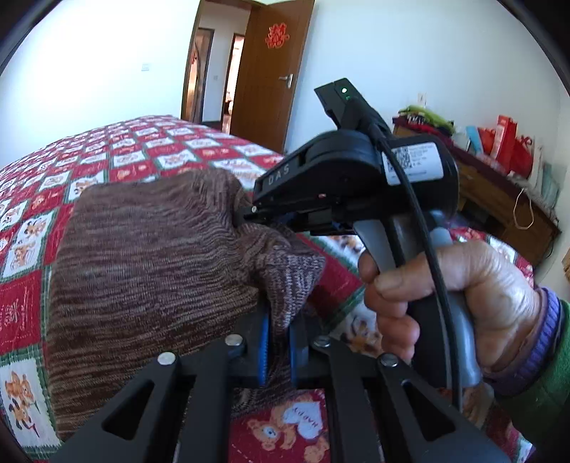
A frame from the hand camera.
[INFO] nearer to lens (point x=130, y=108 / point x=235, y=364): point x=235, y=364
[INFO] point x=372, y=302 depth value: 11 centimeters
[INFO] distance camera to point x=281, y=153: 222 centimeters
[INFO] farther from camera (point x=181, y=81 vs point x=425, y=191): point x=181, y=81
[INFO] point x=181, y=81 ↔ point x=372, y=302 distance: 250 centimeters
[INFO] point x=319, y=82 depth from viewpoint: 164 centimeters
